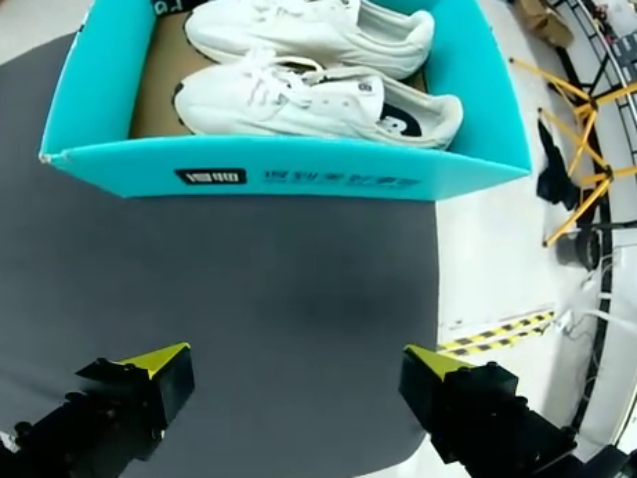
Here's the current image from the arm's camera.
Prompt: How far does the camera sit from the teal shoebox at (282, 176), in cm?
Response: The teal shoebox at (282, 176) sits about 24.1 cm away.

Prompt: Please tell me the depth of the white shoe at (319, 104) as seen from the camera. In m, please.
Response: It's about 0.223 m away.

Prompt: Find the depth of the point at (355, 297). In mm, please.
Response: Around 332 mm.

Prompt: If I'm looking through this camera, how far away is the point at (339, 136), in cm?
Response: Somewhere near 25.1 cm.

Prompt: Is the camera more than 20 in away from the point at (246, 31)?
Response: no

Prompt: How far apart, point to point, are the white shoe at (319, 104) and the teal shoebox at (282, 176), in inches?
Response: Approximately 2.7 in.

